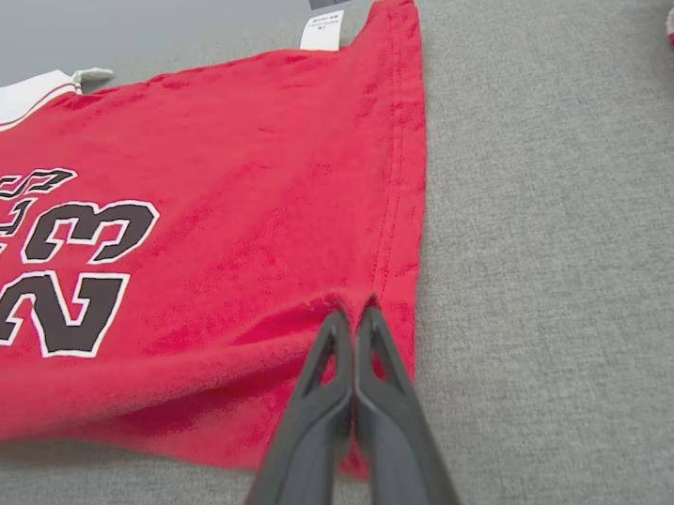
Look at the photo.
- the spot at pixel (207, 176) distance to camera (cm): 25.7
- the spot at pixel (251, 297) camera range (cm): 19.9
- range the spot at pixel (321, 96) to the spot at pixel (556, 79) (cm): 12.8
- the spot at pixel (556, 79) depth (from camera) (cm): 24.2
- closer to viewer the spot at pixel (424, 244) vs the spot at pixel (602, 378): spot at pixel (602, 378)
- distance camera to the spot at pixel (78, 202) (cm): 27.2
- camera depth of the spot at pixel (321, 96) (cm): 27.7
